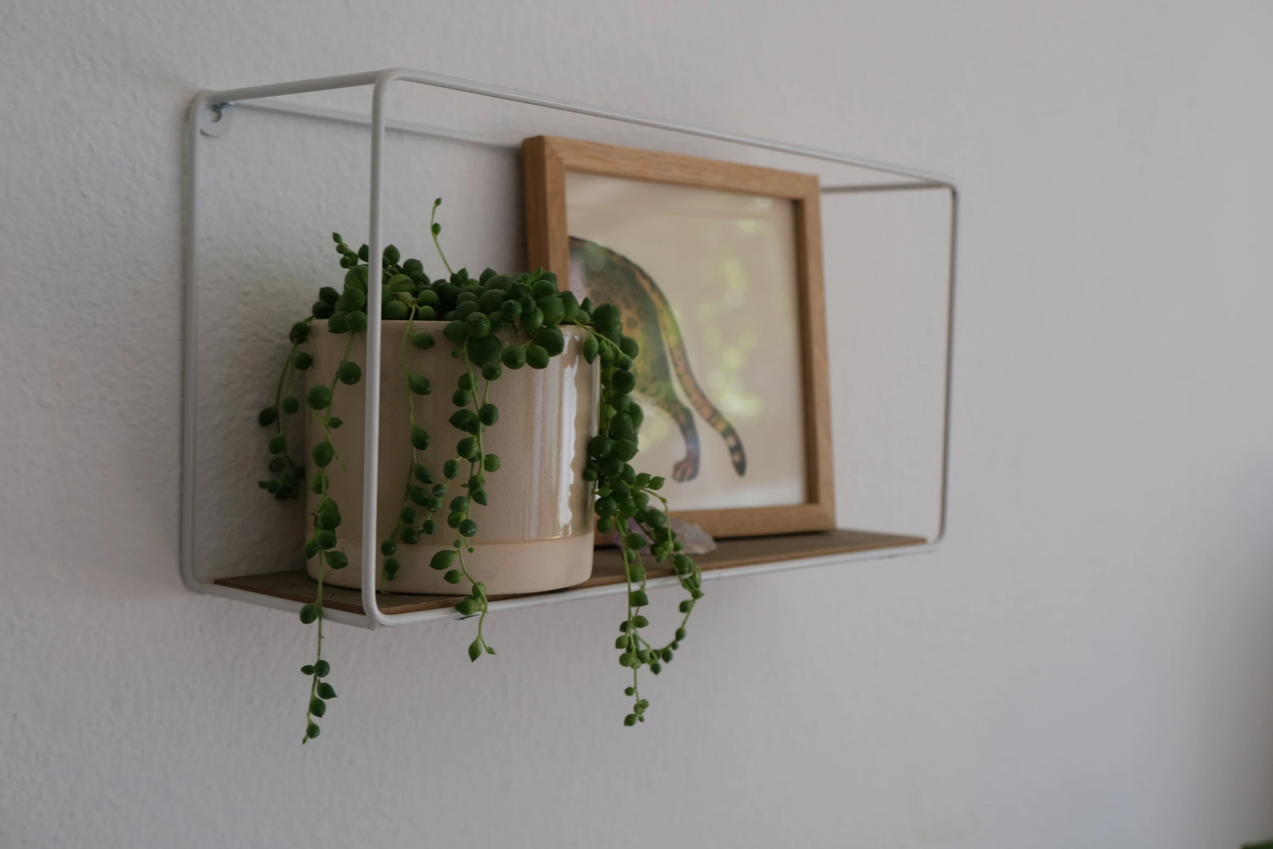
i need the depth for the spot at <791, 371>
around 1.101 meters
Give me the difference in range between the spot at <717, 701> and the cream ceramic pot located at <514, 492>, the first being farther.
around 0.288 meters
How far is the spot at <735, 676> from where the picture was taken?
around 1.125 meters
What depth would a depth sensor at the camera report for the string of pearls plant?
around 0.793 meters
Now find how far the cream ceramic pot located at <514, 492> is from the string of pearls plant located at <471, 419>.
around 0.049 meters
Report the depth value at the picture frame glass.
around 1.050 meters
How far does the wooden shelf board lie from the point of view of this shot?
around 0.907 meters
